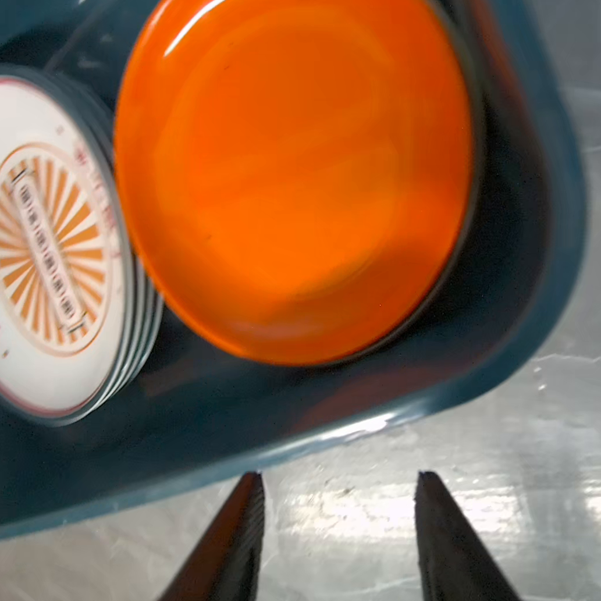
How should I move — left/right, up/down — so the gripper aims at the orange plate at (294,148)? Reply in plain English.
The planar move that aligns the end effector with the orange plate at (294,148) is 1.5 centimetres to the left and 5.8 centimetres up.
lateral delta fingertips to the sunburst plate at (34,245)
Reply in plain English.
With respect to the gripper tips, the lateral displacement of the sunburst plate at (34,245) is 17.2 centimetres to the left.
What's the depth to the sunburst plate at (34,245)? Reply in plain English.
The camera is separated from the sunburst plate at (34,245) by 22.5 centimetres.
